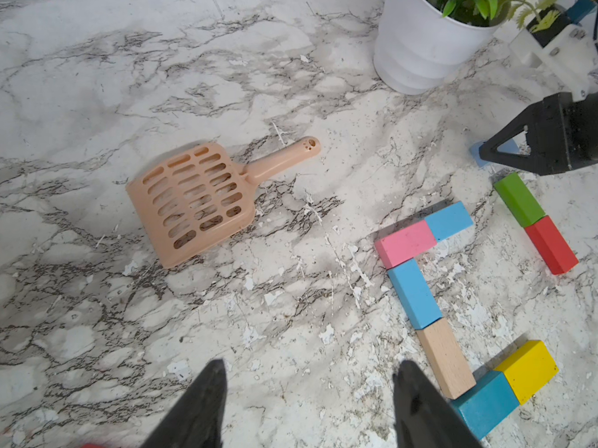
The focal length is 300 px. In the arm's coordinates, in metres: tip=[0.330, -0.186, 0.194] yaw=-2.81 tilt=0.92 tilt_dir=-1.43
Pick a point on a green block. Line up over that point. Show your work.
Green block: at (516, 196)
Going straight down, the gripper lands at: (260, 356)
Error right in the picture ~ 0.298 m
Error up in the picture ~ 0.162 m
Picture right, in the arm's axes = (cos(yaw), sin(yaw)) = (cos(-2.81), sin(-2.81)) = (-0.946, -0.326)
Picture up, in the arm's axes = (-sin(yaw), cos(yaw)) = (0.326, -0.946)
Move = error right * picture right + error up * picture up = 0.298 * (-0.946, -0.326) + 0.162 * (0.326, -0.946) = (-0.229, -0.250) m
New position = tip + move = (0.330, -0.186) + (-0.229, -0.250) = (0.101, -0.436) m
Length of the move = sqrt((-0.229)**2 + (-0.250)**2) = 0.339 m
Lined up already (within 0.02 m)? 0.339 >= 0.02, so no
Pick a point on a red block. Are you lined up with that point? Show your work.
Red block: at (558, 255)
Going straight down, the gripper lands at: (260, 356)
Error right in the picture ~ 0.336 m
Error up in the picture ~ 0.096 m
Picture right, in the arm's axes = (cos(yaw), sin(yaw)) = (cos(-2.81), sin(-2.81)) = (-0.946, -0.326)
Picture up, in the arm's axes = (-sin(yaw), cos(yaw)) = (0.326, -0.946)
Move = error right * picture right + error up * picture up = 0.336 * (-0.946, -0.326) + 0.096 * (0.326, -0.946) = (-0.287, -0.200) m
New position = tip + move = (0.330, -0.186) + (-0.287, -0.200) = (0.043, -0.386) m
Length of the move = sqrt((-0.287)**2 + (-0.200)**2) = 0.350 m
Lined up (within 0.02 m)? 0.350 >= 0.02, so no
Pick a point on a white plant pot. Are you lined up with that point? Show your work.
White plant pot: at (424, 44)
Going straight down, the gripper lands at: (260, 356)
Error right in the picture ~ 0.150 m
Error up in the picture ~ 0.283 m
Picture right, in the arm's axes = (cos(yaw), sin(yaw)) = (cos(-2.81), sin(-2.81)) = (-0.946, -0.326)
Picture up, in the arm's axes = (-sin(yaw), cos(yaw)) = (0.326, -0.946)
Move = error right * picture right + error up * picture up = 0.150 * (-0.946, -0.326) + 0.283 * (0.326, -0.946) = (-0.050, -0.317) m
New position = tip + move = (0.330, -0.186) + (-0.050, -0.317) = (0.280, -0.503) m
Length of the move = sqrt((-0.050)**2 + (-0.317)**2) = 0.321 m
Lined up (within 0.02 m)? 0.321 >= 0.02, so no
